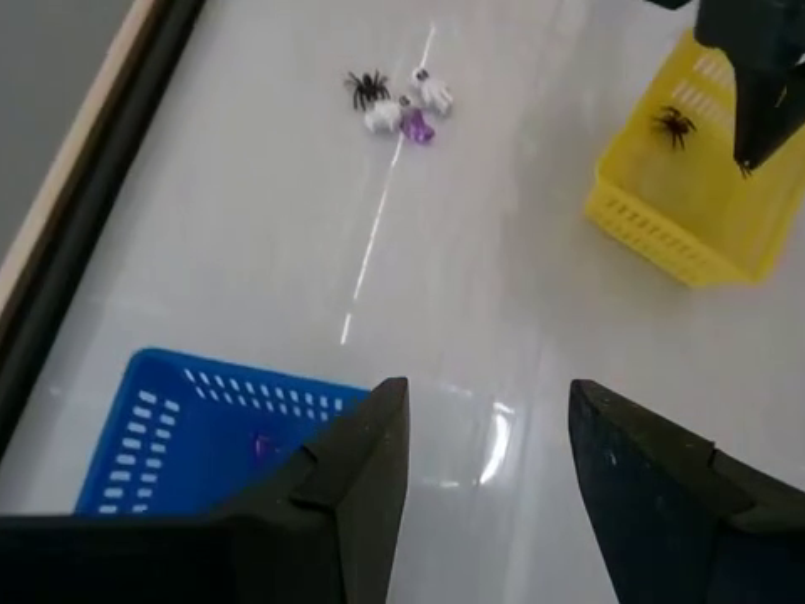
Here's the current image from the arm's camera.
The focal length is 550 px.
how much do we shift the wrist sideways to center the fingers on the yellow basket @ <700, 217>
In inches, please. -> right: 6.5 in
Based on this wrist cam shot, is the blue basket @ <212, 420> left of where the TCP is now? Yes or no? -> yes
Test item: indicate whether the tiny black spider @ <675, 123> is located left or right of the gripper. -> right
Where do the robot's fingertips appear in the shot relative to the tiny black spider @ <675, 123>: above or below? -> below
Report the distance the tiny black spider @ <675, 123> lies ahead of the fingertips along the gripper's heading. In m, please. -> around 0.313 m
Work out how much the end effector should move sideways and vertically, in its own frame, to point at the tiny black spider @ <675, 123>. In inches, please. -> right: 6.1 in / up: 1.9 in
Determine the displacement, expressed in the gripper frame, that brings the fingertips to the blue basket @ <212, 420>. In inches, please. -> left: 5.2 in / down: 3.8 in / forward: 5.9 in
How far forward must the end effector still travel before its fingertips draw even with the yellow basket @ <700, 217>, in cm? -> around 27.4 cm
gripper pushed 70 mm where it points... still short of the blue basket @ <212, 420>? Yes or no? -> yes
